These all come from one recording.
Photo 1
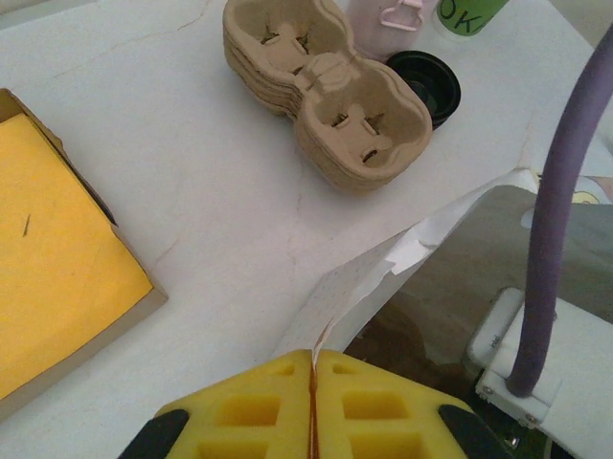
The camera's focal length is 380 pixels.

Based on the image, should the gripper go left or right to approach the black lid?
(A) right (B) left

(A)

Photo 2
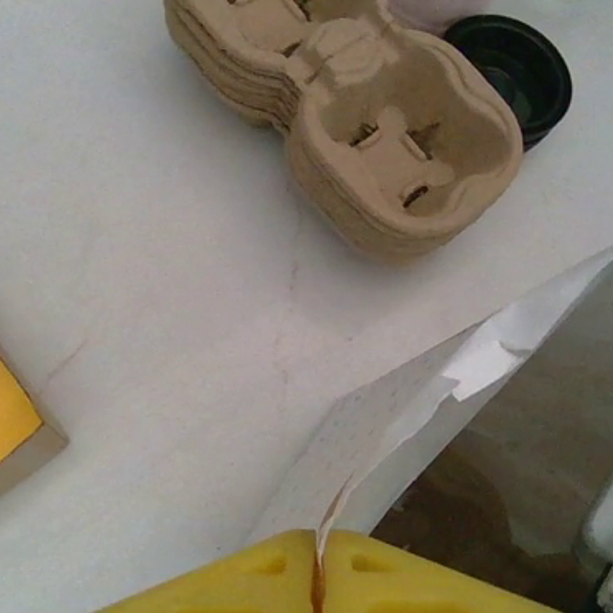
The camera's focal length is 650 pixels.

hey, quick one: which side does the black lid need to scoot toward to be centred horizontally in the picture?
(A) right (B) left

(B)

